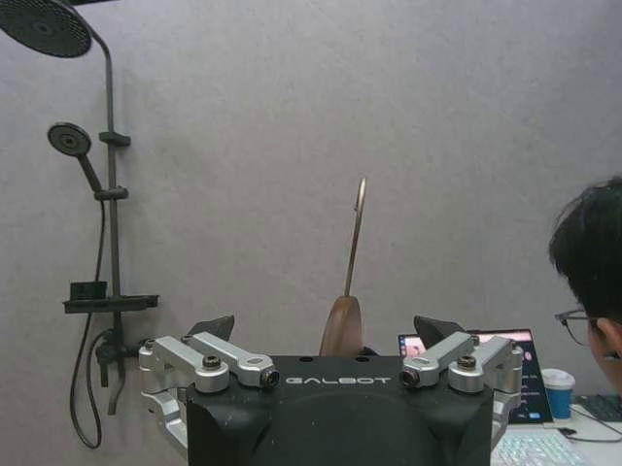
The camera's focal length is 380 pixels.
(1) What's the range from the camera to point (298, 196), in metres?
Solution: 1.267 metres
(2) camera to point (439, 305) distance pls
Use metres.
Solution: 1.202 metres
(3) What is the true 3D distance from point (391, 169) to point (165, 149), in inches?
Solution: 30.8 inches
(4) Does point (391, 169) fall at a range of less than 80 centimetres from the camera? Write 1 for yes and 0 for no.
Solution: 0
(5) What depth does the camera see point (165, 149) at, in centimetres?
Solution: 133.0 centimetres
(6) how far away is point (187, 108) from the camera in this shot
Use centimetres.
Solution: 132.5 centimetres
